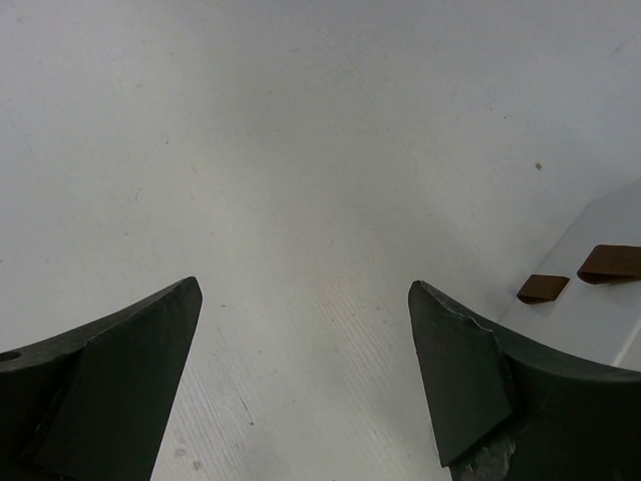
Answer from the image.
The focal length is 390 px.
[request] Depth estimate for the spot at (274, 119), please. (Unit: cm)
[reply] 35.7 cm
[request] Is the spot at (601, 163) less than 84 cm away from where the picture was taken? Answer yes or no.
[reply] yes
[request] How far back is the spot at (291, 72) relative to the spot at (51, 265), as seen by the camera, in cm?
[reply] 5.4 cm
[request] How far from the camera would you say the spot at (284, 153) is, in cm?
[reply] 34.8 cm
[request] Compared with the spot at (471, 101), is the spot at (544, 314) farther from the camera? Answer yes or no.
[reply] no
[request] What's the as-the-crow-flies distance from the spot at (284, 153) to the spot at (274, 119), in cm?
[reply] 3.6 cm
